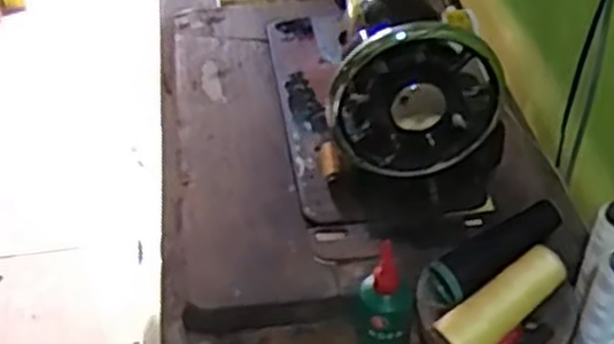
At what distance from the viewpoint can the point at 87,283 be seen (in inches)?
69.15

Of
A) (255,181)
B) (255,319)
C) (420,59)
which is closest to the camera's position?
(420,59)

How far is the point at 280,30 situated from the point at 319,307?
42.3 centimetres

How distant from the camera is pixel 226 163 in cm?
88.1

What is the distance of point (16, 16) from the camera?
8.386ft

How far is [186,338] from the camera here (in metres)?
0.74

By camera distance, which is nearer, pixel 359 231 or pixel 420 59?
pixel 420 59

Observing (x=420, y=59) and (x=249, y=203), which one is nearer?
(x=420, y=59)

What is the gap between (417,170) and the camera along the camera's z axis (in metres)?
0.74

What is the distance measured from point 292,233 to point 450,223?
0.495ft

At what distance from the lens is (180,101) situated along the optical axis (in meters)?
0.96

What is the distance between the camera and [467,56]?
0.68 metres

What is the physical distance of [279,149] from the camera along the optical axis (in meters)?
0.87

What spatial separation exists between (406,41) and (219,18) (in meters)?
0.46

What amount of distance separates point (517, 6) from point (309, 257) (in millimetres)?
440

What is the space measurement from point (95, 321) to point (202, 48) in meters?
0.80

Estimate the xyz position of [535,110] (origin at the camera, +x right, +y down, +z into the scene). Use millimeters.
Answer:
(273, -74, 1052)

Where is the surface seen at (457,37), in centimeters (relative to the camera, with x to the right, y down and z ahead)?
(11.4, -10.2, 67.1)

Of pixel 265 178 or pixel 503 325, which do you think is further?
pixel 265 178

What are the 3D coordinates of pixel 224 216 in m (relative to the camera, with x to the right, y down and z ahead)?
(-0.073, 0.040, 0.814)

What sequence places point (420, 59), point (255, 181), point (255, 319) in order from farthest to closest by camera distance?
point (255, 181) > point (255, 319) > point (420, 59)

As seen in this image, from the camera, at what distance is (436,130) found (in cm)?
71.6

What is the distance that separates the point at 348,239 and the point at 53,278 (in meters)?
1.11
